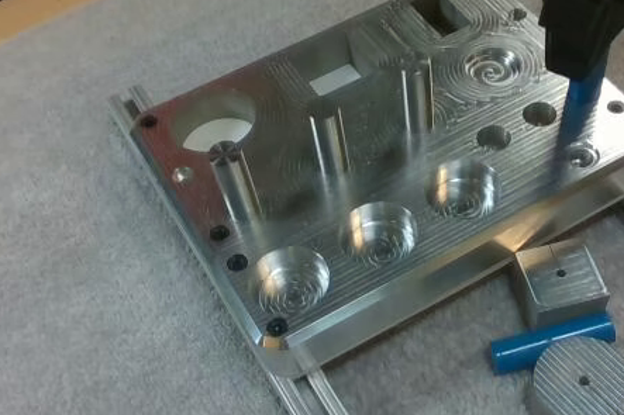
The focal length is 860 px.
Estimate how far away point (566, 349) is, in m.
0.430
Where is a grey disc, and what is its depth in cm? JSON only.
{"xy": [583, 391], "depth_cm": 41.8}
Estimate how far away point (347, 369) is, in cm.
46.4
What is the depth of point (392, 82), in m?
0.496
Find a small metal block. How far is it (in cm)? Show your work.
Location: (558, 286)
Edge pixels: (515, 294), (598, 271)
Apparent size = √((598 - 515)² + (294 - 271)²) = 86 px
Real size ≈ 4.6 cm
Depth = focal length × real size / apparent size = 860 × 4.6 / 86 = 46.0 cm
